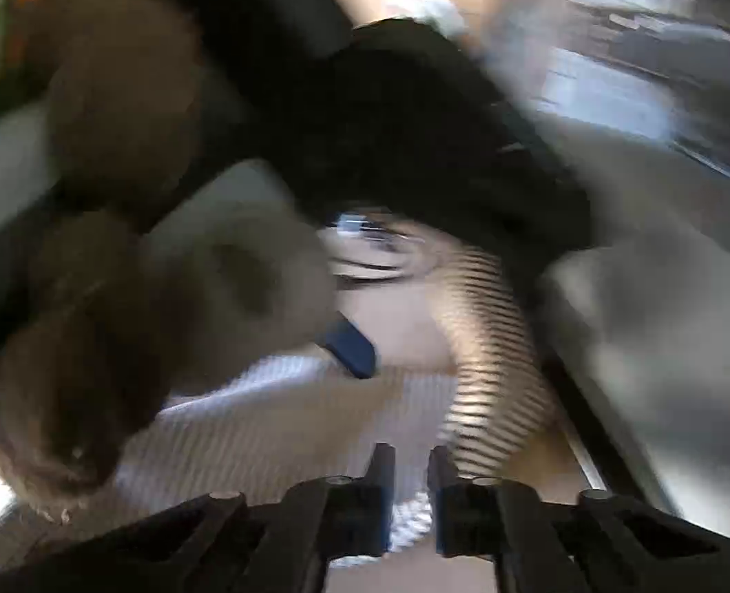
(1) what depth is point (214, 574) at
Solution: Somewhere near 6.4 cm.
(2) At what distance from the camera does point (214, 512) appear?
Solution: It's 7.9 cm away.
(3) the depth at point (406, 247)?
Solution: Maybe 40.1 cm.
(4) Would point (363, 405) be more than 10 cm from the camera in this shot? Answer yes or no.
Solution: yes
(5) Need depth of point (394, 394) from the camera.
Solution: About 26.2 cm.
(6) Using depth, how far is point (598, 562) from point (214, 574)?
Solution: That's roughly 5.8 cm.
